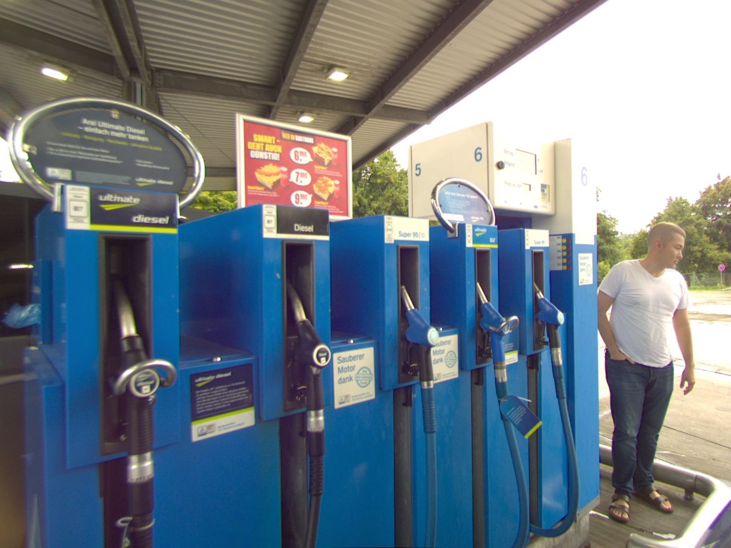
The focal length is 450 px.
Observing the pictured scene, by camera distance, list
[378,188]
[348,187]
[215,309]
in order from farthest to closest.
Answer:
[215,309]
[348,187]
[378,188]

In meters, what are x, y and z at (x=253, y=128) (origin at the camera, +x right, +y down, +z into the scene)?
(-0.34, -0.43, 1.41)

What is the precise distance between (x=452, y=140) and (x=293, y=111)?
0.90m

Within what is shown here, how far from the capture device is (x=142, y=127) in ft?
3.46

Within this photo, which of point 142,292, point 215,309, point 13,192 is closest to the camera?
point 142,292

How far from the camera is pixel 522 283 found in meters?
30.4

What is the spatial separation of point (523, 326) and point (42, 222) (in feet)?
37.1

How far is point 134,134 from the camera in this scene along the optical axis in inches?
41.5

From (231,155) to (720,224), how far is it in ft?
204

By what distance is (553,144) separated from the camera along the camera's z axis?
2028 millimetres

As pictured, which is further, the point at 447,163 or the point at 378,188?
the point at 447,163

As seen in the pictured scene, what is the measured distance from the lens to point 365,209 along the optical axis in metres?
1.65

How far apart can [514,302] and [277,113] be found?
21.5 meters

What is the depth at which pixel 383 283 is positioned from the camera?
78.7 inches

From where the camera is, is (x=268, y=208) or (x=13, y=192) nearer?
(x=268, y=208)

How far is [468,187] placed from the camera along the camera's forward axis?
6.28 ft

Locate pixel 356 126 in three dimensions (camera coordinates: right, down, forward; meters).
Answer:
(-0.03, -0.46, 1.46)

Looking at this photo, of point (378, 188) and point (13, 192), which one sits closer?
point (378, 188)

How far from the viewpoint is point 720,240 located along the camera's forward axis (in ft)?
154

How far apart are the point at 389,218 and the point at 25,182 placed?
1.67 metres

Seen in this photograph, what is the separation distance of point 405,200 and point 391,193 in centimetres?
9

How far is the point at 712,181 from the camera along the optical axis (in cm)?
5210

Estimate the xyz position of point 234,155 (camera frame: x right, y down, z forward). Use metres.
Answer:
(-0.30, -0.26, 1.06)
